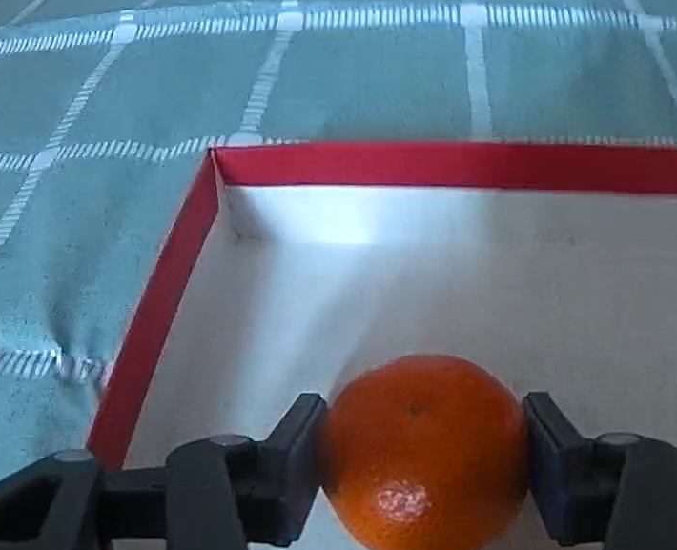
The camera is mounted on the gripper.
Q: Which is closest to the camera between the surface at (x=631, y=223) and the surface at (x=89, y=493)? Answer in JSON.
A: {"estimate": "surface at (x=89, y=493)"}
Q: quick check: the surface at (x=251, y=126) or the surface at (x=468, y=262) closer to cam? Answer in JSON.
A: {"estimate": "surface at (x=468, y=262)"}
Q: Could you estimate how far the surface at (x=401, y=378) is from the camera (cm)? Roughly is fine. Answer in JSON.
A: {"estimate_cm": 13}
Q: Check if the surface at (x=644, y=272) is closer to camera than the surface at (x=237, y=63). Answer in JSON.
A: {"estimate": true}
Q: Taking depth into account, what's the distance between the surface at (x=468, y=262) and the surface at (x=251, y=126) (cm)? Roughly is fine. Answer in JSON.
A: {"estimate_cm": 11}
